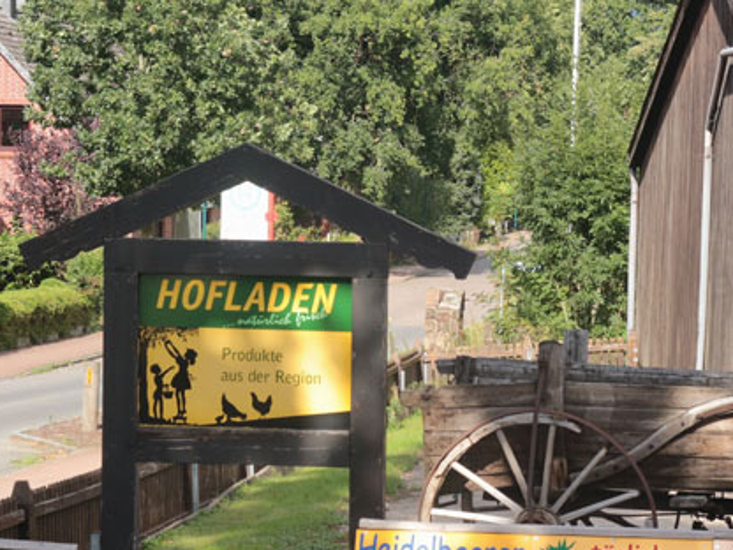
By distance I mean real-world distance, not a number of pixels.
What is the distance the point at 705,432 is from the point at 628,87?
24255 millimetres

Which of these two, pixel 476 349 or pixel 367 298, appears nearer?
pixel 367 298

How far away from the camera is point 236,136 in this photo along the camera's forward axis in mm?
40279

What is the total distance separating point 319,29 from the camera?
57309 millimetres

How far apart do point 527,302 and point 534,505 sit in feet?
75.0

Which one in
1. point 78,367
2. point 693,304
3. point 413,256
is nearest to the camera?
point 413,256

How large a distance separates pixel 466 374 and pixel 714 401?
1927 millimetres

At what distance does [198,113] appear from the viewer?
39.3 meters

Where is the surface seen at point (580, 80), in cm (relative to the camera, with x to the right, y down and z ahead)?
(486, -441, 3247)

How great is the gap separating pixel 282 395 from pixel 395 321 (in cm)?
3543

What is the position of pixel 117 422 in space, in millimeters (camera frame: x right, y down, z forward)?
(-1788, 1056, 10216)

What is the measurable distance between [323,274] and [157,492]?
5663 millimetres

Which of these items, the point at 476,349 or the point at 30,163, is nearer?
the point at 476,349

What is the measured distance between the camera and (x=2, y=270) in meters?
40.5

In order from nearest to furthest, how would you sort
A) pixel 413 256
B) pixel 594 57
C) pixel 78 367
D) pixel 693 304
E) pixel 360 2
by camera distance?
pixel 413 256 < pixel 693 304 < pixel 78 367 < pixel 360 2 < pixel 594 57

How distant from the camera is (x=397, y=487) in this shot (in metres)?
17.7

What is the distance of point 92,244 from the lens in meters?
10.4

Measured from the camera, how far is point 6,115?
50307 millimetres

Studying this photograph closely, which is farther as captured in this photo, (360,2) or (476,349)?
(360,2)

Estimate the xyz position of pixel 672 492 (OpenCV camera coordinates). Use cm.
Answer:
(224, 160, 1034)

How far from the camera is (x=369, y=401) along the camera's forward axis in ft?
32.7

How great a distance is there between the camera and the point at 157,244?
10186mm

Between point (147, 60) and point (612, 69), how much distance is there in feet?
42.4
